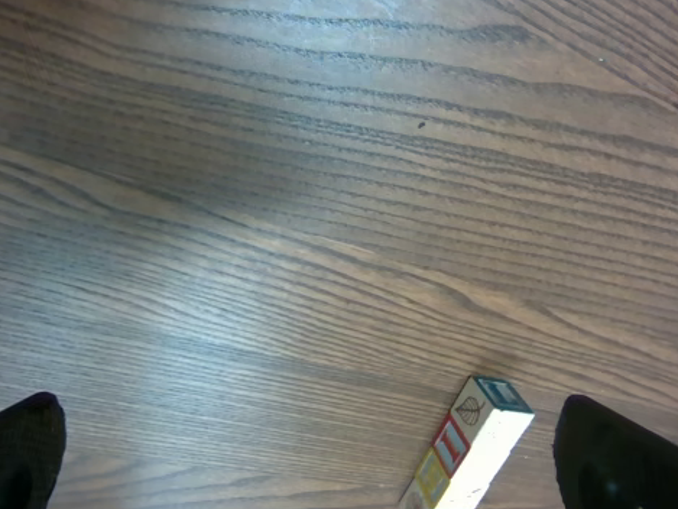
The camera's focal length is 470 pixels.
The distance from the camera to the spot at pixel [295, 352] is 10.1 in.
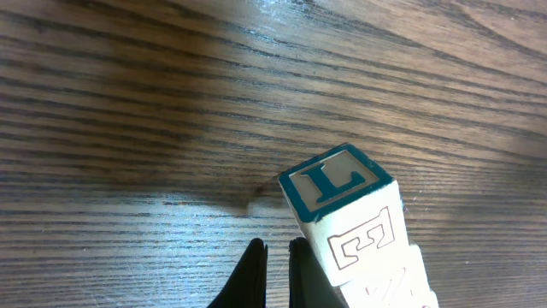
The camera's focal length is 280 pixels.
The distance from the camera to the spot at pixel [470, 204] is 5.4 in.
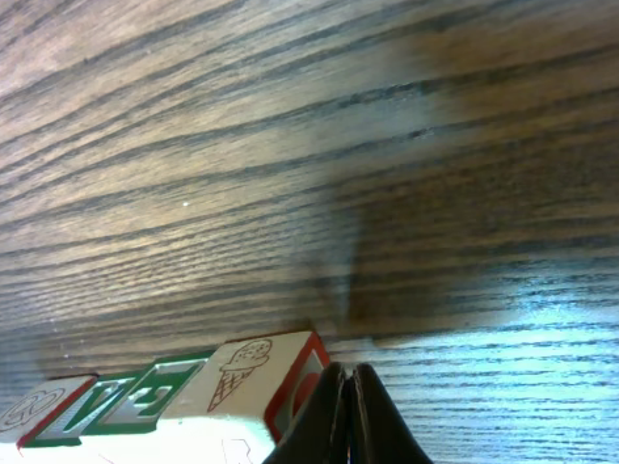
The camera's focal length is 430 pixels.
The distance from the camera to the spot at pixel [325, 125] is 3.4 in.
